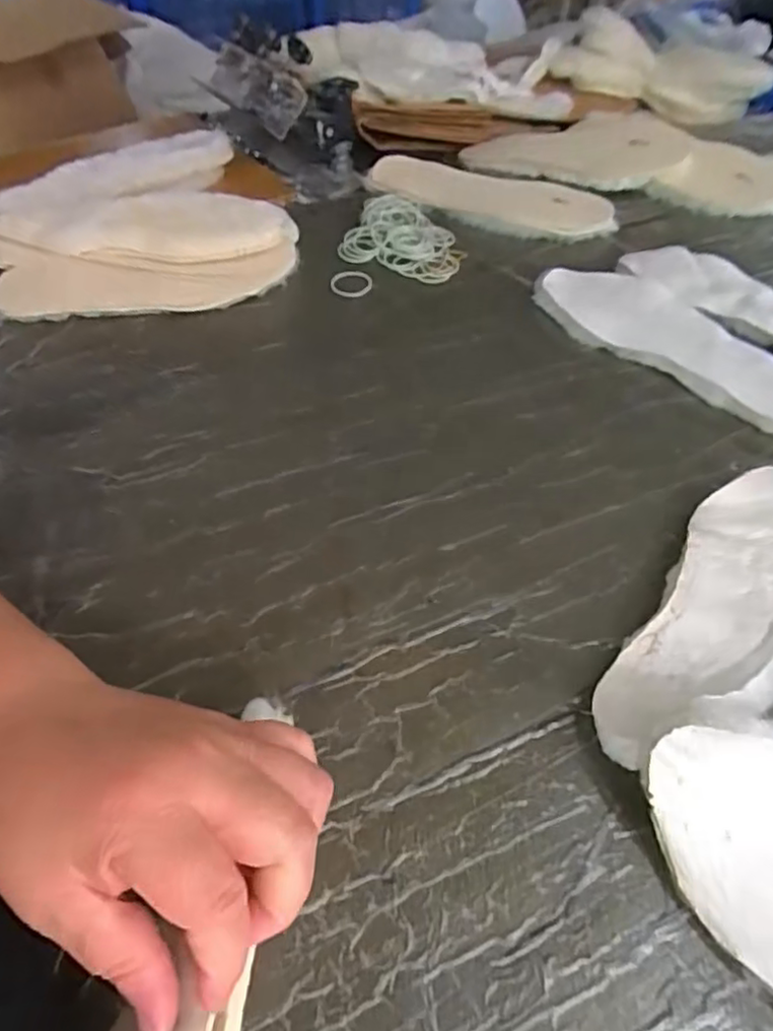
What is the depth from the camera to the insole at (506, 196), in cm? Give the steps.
Opposite edges: (366, 177), (618, 225)
Real span across the line of sight ≈ 29.4 cm
Span in the image = √((618 − 366)² + (225 − 177)²) = 257 px
Focal length ≈ 640 px
Distance = focal length × real span / span in the image = 640 × 29.4 / 257 = 73.2 cm
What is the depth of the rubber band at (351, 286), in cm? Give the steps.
Opposite edges: (329, 284), (373, 284)
Real span across the line of sight ≈ 4.4 cm
Span in the image = 373 − 329 = 44 px
Distance = focal length × real span / span in the image = 640 × 4.4 / 44 = 64.0 cm
